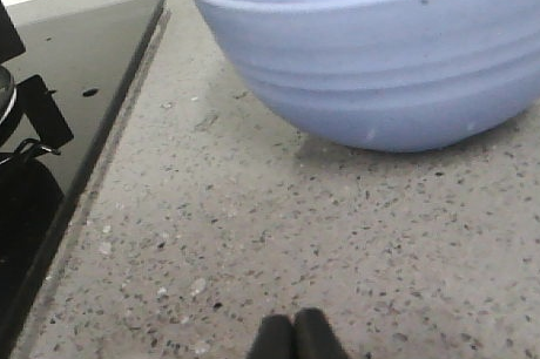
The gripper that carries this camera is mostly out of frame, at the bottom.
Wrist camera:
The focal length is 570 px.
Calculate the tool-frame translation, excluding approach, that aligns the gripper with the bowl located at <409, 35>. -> right by 0.029 m, up by 0.058 m
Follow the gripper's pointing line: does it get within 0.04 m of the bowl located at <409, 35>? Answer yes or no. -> no
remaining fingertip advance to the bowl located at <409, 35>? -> 0.053 m
